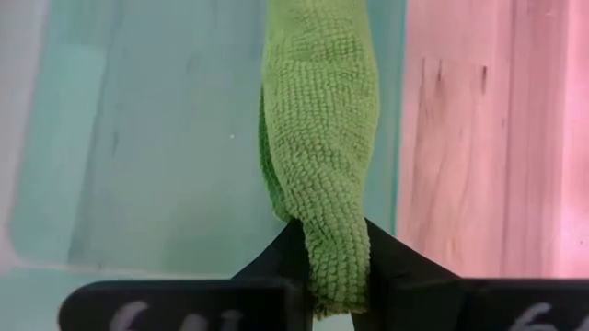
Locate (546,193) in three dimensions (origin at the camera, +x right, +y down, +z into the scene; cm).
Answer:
(13.8, 1.4, 16.3)

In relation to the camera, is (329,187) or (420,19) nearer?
(329,187)

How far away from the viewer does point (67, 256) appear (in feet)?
0.483

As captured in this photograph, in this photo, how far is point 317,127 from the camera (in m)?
0.107

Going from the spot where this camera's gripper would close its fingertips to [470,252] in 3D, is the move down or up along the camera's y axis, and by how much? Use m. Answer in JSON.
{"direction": "down", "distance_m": 0.026}

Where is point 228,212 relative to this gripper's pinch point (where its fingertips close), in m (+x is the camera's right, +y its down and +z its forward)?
(-0.045, 0.004, 0.044)

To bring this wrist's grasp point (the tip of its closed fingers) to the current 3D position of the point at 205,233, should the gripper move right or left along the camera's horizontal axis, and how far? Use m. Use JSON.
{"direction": "left", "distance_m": 0.057}

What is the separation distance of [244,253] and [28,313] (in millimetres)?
109

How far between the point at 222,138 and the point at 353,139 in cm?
7.8

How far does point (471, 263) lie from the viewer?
0.158 meters

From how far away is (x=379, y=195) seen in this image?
0.158 metres

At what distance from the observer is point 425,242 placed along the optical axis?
15.8 cm

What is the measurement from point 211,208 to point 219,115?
0.049 meters

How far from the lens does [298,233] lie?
8.2 centimetres

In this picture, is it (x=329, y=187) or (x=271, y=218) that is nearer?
(x=329, y=187)

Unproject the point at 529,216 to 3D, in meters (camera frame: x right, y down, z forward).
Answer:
(0.127, 0.026, 0.161)

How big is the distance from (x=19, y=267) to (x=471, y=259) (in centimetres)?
23.1

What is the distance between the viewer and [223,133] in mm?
156

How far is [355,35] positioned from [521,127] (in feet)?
0.384

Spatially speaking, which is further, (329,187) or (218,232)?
(218,232)

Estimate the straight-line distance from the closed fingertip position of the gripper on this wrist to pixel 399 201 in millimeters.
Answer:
66

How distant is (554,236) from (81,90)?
26.5cm

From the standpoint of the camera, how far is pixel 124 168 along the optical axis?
0.500ft

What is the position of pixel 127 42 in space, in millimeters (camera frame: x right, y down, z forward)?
(-90, -67, 157)

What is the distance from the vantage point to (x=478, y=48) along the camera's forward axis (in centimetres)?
16.6
